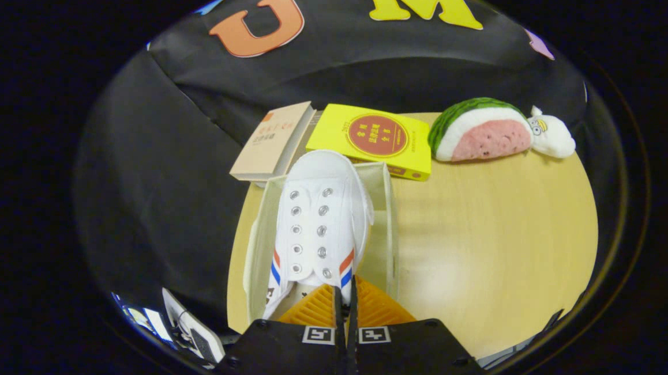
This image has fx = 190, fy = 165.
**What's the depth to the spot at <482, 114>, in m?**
0.265 metres.

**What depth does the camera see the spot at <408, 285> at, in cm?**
28.9 centimetres.

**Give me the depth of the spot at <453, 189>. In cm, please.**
36.0 centimetres.

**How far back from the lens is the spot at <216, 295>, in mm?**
630 millimetres.

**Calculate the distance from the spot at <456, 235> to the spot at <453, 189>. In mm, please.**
122 millimetres.

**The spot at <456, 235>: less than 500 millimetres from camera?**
Yep.

